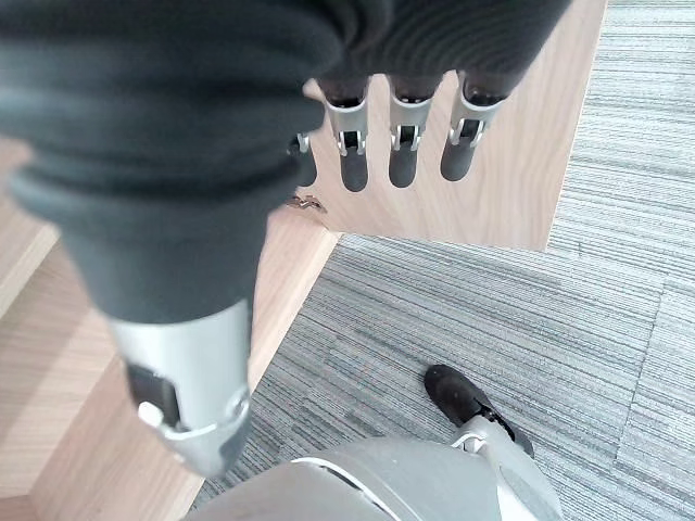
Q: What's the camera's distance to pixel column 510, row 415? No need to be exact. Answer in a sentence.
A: The camera sees pixel column 510, row 415 at a depth of 52 cm.
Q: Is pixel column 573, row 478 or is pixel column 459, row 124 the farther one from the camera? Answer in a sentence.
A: In terms of distance to the camera, between pixel column 573, row 478 and pixel column 459, row 124 the larger belongs to pixel column 573, row 478.
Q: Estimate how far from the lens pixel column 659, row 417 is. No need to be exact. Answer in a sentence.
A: Seen from the camera, pixel column 659, row 417 lies at a depth of 46 cm.
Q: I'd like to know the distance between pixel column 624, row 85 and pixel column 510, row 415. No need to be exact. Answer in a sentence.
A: Measured point to point, pixel column 624, row 85 and pixel column 510, row 415 are 64 cm apart.
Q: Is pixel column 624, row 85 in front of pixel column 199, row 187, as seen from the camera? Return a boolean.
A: false
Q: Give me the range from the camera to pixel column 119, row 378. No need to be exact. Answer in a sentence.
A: Pixel column 119, row 378 lies at roughly 71 cm from the camera.
